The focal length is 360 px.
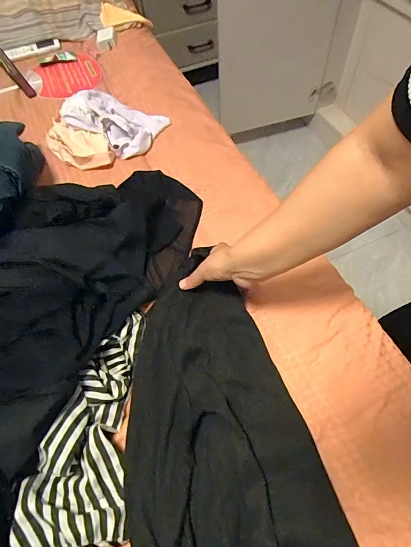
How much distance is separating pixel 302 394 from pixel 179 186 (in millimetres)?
451

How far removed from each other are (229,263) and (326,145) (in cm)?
127.8

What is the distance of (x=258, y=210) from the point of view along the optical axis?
68.7 centimetres

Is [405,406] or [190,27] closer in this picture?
[405,406]

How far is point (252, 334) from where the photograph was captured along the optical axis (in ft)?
1.714

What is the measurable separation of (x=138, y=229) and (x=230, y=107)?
0.934m

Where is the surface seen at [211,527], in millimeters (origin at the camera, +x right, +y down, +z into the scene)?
(7, 292, 413)

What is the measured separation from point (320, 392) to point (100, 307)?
34.8 centimetres

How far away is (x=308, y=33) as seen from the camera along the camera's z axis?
119.6cm

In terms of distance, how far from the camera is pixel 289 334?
0.550 metres

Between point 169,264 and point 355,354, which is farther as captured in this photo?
point 169,264

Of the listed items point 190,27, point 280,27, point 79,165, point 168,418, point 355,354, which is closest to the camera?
point 168,418

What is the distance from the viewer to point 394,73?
1417 millimetres

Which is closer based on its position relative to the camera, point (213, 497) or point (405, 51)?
point (213, 497)

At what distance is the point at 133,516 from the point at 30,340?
267mm

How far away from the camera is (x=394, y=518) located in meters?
0.422

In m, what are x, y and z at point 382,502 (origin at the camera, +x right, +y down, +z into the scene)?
(0.213, 0.277, 0.433)

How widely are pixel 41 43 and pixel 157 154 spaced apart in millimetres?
718

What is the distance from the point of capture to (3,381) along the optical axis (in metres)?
0.474

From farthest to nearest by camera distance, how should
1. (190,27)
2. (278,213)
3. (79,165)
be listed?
(190,27)
(79,165)
(278,213)

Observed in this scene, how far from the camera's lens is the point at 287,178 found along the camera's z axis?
4.688 feet

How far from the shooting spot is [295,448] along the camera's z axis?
1.459 feet

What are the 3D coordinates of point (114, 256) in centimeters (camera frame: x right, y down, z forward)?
(-15.1, -2.8, 59.7)
